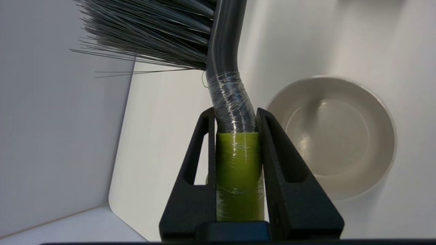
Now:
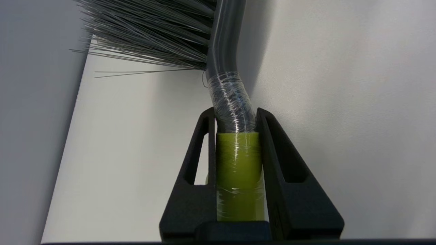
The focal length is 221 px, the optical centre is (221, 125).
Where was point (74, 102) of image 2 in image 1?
[126, 102]
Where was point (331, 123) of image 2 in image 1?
hidden
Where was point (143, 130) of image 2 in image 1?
[160, 113]
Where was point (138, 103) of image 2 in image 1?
[157, 100]
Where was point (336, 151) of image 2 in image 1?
hidden
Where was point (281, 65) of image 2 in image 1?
hidden
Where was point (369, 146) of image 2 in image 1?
hidden
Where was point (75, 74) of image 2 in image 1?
[126, 87]
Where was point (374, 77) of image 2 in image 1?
[248, 82]
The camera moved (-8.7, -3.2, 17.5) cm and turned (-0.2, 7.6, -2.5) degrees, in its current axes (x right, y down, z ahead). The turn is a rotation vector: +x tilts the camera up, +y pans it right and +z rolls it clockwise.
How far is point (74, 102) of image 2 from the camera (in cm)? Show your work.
Same point in image 1: (126, 102)
Lens distortion: small
With the camera's turn undone = (126, 102) rotated by (0.2, -7.6, 2.5) degrees = (90, 95)
Parallax in x = 90 - 74 = 16 px
Pixels from centre = 90 - 221 = -131 px
Depth = (focal length * move right - pixels from centre * move ahead) / parallax = (221 * (-8.7) - (-131) * 17.5) / 16 = (-1922.7 - (-2292.5)) / 16 = 369.8 / 16 = 23.1 cm
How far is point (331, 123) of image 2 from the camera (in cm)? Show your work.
Same point in image 1: hidden, so can't triangulate
Depth by eye ≈ 13.2 cm
